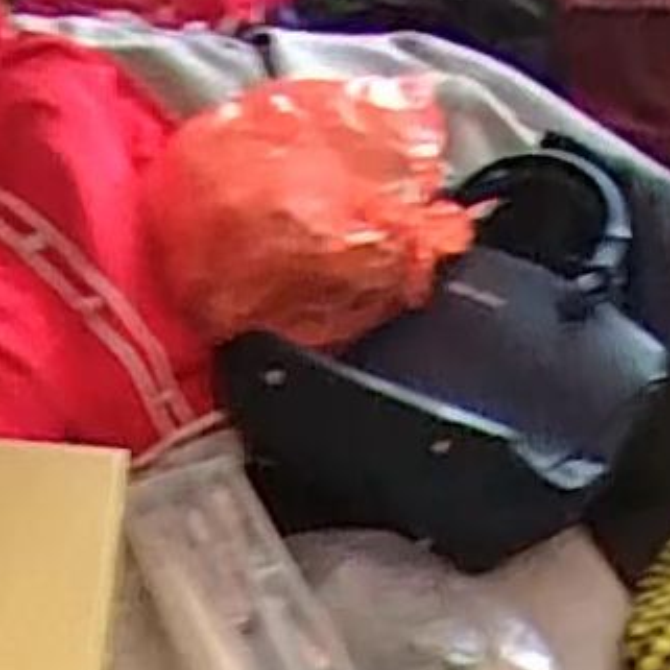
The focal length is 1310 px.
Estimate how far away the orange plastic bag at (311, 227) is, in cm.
109.4
